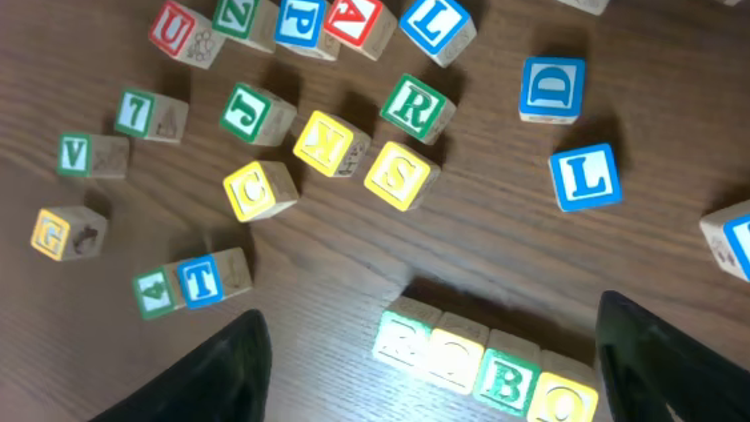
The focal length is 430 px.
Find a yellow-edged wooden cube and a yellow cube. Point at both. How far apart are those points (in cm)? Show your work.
Yellow-edged wooden cube: pixel (260, 188), depth ≈ 26.8 cm
Yellow cube: pixel (402, 173), depth ≈ 24.4 cm
Offset across the image ≈ 9.0 cm
Depth offset = 26.8 - 24.4 = 2.4 cm
Total distance = sqrt(offset across the image^2 + depth offset^2) = sqrt(9.0^2 + 2.4^2) = 9.3 cm
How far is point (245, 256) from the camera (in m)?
0.306
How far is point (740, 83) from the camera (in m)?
0.228
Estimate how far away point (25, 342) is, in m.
0.361
